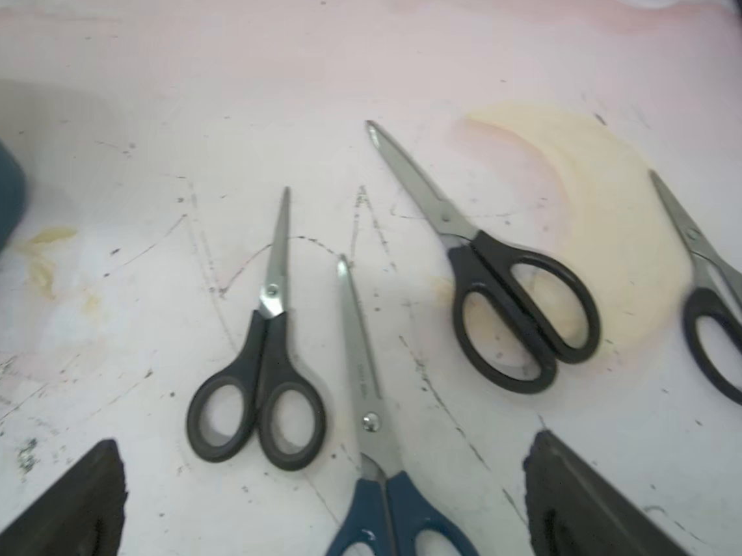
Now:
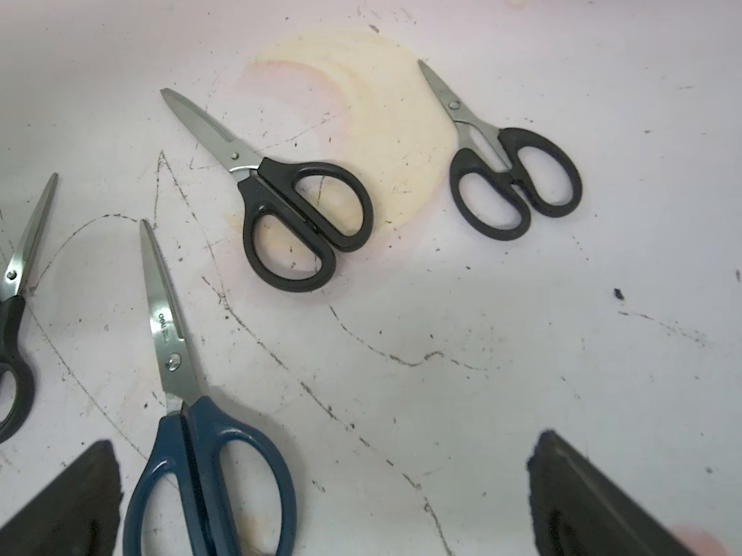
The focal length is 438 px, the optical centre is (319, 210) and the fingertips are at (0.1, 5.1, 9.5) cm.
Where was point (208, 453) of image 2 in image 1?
[408, 537]
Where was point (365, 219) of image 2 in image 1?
[591, 334]
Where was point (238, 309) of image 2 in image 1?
[437, 384]
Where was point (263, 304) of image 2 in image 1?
[466, 388]
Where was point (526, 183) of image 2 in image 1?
out of view
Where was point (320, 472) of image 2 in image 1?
out of view
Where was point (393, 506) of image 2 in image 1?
out of view
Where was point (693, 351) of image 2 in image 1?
out of view
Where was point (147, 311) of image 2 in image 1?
[342, 355]
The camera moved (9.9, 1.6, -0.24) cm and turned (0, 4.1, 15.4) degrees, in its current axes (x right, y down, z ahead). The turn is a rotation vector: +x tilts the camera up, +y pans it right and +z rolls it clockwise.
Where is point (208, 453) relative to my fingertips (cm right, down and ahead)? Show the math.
In image 1: (408, 537)
Lens distortion: small
With the camera's turn undone = (408, 537) rotated by (0, -4.1, -15.4) degrees = (458, 500)
Parallax in x = 458 − 208 = 250 px
Pixels from centre = 458 − 319 = 139 px
Depth = (focal length × move right − pixels from centre × move ahead) / parallax = (438 × 9.9 − 139 × (-0.24)) / 250 = (4336.2 − (-33.36)) / 250 = 4369.56 / 250 = 17.5 cm
Right of the camera ≈ -4.4 cm
Down from the camera ≈ 9.1 cm
Offset = (right, down, depth) − fingertips = (-4.4, 9.1, 17.5) − (0.1, 5.1, 9.5) = (-4.5, 4.0, 8.0) cm
Is that point where the fingertips would close? no
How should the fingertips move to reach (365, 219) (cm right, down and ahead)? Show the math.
In image 1: (591, 334)
Lens distortion: small
With the camera's turn undone = (591, 334) rotated by (0, -4.1, -15.4) degrees = (571, 259)
Parallax in x = 571 − 365 = 206 px
Pixels from centre = 571 − 319 = 252 px
Depth = (focal length × move right − pixels from centre × move ahead) / parallax = (438 × 9.9 − 252 × (-0.24)) / 206 = (4336.2 − (-60.48)) / 206 = 4396.68 / 206 = 21.3 cm
Right of the camera = (x − centre x) × depth / focal length = (365 − 319) × 21.3 / 438 = 2.2 cm
Down from the camera = (y − centre y) × depth / focal length = (219 − 210) × 21.3 / 438 = 0.4 cm
Offset = (right, down, depth) − fingertips = (2.2, 0.4, 21.3) − (0.1, 5.1, 9.5) = (2.1, -4.7, 11.8) cm
Is that point where the fingertips would close? no
